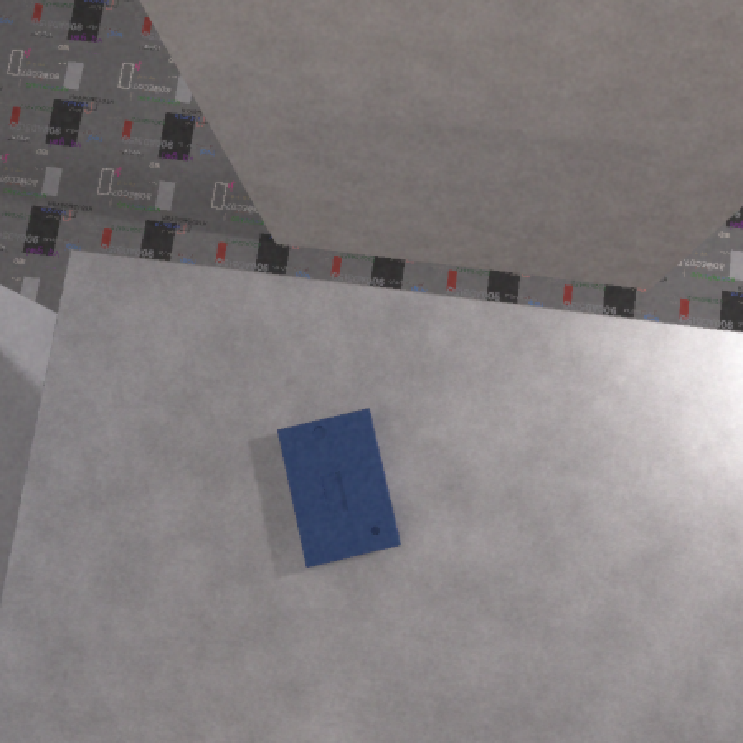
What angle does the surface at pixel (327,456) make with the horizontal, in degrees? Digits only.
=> 0
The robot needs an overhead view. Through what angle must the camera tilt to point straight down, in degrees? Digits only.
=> 10
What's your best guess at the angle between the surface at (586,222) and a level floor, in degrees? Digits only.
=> 90
